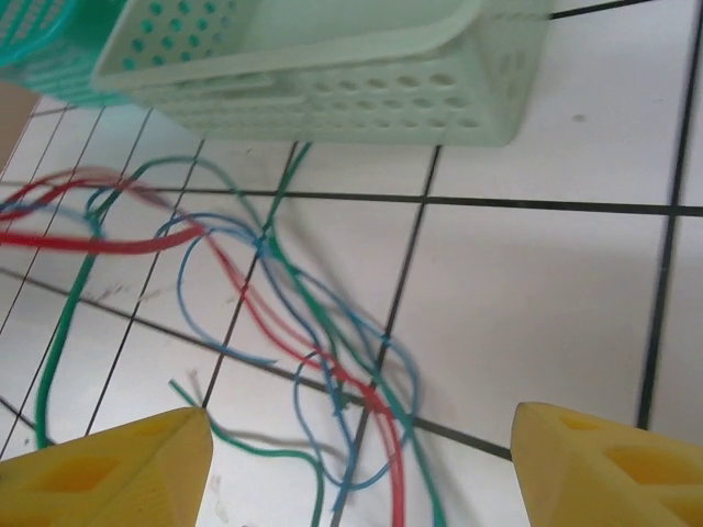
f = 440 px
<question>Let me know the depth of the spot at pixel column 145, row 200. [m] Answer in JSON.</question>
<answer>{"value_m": 0.35}</answer>
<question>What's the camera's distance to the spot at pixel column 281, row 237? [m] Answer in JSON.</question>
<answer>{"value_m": 0.25}</answer>
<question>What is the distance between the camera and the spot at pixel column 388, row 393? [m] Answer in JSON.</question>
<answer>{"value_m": 0.19}</answer>
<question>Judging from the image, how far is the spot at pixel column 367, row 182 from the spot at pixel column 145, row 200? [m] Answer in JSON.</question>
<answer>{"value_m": 0.21}</answer>
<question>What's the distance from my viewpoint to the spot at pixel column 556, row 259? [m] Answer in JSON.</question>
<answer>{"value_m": 0.17}</answer>
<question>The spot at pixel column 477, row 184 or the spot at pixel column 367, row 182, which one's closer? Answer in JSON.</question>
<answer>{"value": "spot at pixel column 477, row 184"}</answer>
